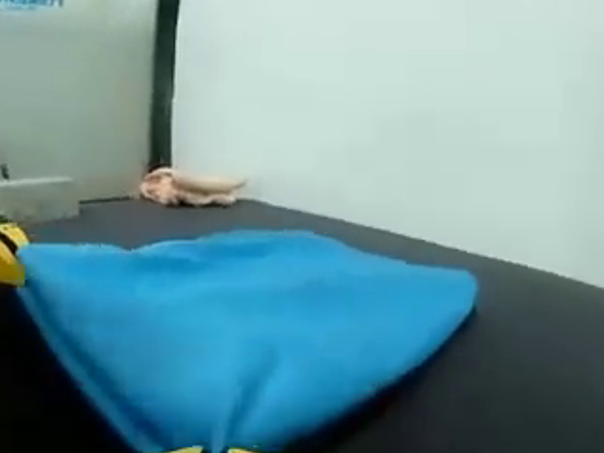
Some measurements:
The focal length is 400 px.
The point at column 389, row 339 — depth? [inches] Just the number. 8.9
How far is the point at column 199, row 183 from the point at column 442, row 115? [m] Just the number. 0.482
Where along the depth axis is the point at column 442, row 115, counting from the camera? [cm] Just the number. 64.6
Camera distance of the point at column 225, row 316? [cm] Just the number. 21.2
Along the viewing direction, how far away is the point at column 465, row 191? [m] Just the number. 0.639
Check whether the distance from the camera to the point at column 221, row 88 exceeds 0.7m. Yes.
